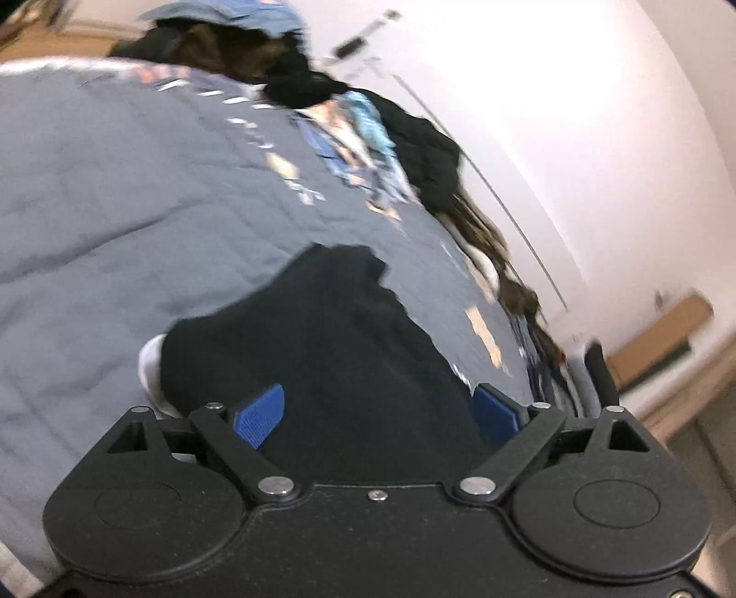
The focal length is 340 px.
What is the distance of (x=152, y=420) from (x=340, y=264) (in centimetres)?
27.2

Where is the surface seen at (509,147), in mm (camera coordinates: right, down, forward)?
(733, -859, 1670)

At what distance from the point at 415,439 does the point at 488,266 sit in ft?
4.677

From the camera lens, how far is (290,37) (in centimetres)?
81.5

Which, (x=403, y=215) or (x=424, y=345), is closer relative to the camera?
(x=424, y=345)

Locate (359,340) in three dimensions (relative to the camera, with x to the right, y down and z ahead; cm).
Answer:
(-1.7, 3.7, 33.6)

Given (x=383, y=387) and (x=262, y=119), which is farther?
(x=262, y=119)

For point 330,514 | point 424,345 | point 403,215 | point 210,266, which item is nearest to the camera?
point 330,514

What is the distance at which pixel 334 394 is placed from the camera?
0.870 feet

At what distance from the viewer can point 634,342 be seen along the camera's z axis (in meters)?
1.843

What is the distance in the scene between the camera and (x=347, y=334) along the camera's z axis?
1.045 feet

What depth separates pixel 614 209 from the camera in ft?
5.558

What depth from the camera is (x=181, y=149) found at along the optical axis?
1.045 ft

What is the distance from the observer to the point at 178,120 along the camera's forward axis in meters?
0.338

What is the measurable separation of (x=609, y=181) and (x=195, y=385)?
2235 millimetres

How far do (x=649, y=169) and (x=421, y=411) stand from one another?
2260 mm

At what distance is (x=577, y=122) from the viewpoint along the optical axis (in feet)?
5.035

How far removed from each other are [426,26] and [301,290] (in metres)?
1.974

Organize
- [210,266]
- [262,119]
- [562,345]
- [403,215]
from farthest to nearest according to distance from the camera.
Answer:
[562,345] → [403,215] → [262,119] → [210,266]

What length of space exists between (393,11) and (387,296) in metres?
1.934

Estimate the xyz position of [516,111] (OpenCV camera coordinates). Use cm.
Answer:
(76.8, -106.2, 158.0)

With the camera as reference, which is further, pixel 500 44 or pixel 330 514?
pixel 500 44

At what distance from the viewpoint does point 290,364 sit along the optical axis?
0.740 ft
